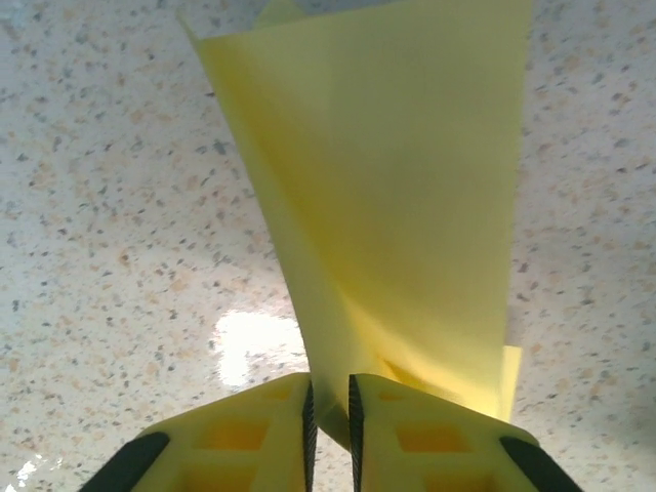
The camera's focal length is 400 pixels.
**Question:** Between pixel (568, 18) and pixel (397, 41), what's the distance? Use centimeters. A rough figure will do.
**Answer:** 5 cm.

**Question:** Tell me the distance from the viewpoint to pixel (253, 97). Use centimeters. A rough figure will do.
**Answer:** 12 cm.

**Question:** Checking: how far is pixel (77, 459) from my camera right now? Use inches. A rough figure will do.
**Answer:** 6 in.

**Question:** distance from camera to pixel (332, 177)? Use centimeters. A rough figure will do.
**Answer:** 12 cm.

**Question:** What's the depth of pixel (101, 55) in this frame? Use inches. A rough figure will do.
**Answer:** 5 in.

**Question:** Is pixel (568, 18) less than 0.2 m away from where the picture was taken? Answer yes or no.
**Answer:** Yes.

